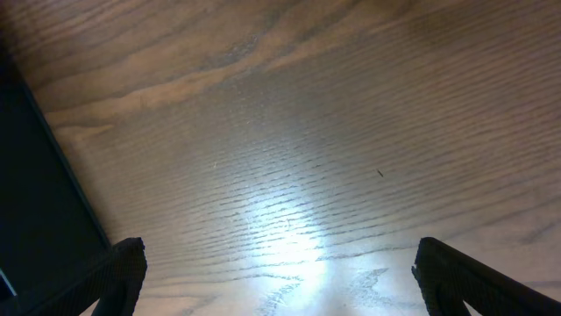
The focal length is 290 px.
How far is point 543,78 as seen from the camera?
0.181 metres

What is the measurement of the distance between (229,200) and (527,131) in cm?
22.3

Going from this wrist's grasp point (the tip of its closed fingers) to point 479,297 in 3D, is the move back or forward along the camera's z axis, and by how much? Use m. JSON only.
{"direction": "back", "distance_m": 0.029}

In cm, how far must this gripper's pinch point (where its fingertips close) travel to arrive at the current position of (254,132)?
13.9

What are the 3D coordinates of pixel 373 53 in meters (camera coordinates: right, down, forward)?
(0.065, -0.070, 0.193)

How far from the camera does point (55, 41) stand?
0.228 meters

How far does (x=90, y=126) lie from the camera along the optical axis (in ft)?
0.803

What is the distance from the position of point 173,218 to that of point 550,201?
294 mm

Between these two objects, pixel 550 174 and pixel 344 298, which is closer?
pixel 550 174

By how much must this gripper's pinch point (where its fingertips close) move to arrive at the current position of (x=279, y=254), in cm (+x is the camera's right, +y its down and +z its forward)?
(0.1, 5.1, 15.4)

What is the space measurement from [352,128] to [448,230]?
0.358ft

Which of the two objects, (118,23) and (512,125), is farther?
(118,23)

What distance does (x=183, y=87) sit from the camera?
0.726 feet

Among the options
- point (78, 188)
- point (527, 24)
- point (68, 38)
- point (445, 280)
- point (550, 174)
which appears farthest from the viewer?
point (78, 188)

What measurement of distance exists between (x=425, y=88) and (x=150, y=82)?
0.673 feet

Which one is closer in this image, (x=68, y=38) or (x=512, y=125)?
(x=512, y=125)

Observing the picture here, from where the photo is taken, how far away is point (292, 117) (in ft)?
0.702

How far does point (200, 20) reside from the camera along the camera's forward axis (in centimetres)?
20.6

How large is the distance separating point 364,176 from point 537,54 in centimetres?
13.2

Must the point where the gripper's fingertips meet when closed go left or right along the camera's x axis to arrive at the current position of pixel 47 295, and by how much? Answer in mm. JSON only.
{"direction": "left", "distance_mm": 48}

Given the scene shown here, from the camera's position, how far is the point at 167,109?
22.9 cm

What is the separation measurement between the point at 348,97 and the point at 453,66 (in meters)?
0.070

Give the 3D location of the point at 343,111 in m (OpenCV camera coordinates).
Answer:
(0.047, -0.033, 0.207)

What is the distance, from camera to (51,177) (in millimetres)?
240

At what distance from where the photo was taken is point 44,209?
0.228 meters

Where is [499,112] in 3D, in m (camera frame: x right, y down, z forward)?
(0.149, -0.030, 0.190)

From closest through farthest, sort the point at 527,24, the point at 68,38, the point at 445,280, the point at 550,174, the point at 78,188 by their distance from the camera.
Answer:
the point at 445,280 → the point at 527,24 → the point at 550,174 → the point at 68,38 → the point at 78,188
